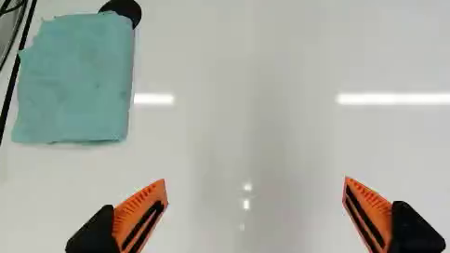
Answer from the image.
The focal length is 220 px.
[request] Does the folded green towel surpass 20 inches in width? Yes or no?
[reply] No.
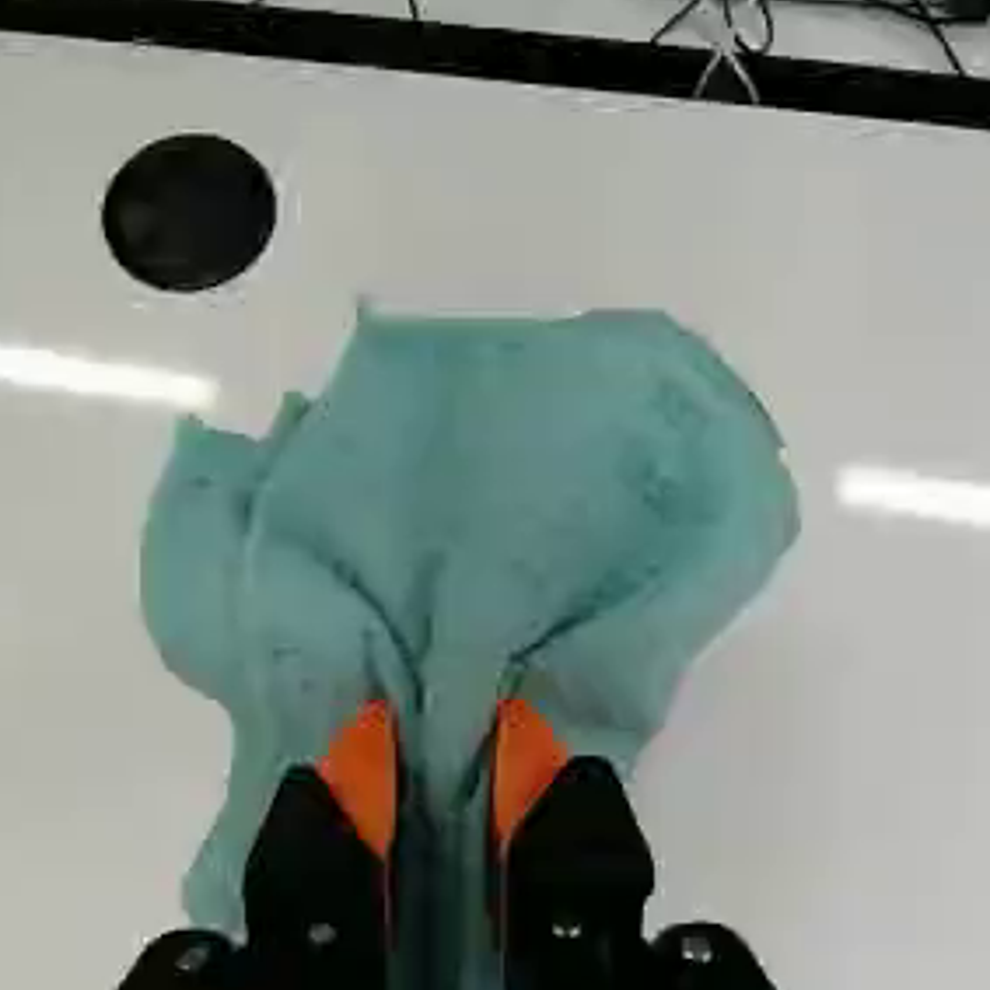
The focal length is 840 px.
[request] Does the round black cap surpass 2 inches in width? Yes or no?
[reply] Yes.
